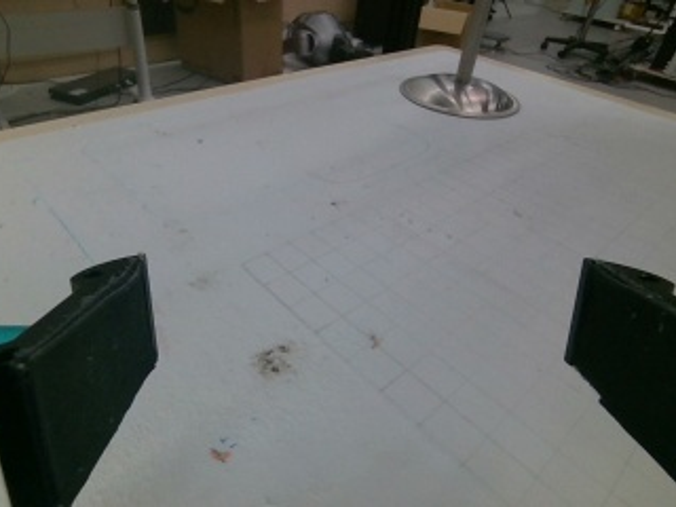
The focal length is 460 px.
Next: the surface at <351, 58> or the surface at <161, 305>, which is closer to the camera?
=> the surface at <161, 305>
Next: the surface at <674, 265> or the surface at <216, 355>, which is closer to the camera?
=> the surface at <216, 355>
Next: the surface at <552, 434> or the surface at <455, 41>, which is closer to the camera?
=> the surface at <552, 434>
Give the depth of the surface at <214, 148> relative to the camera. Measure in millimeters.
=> 412 millimeters
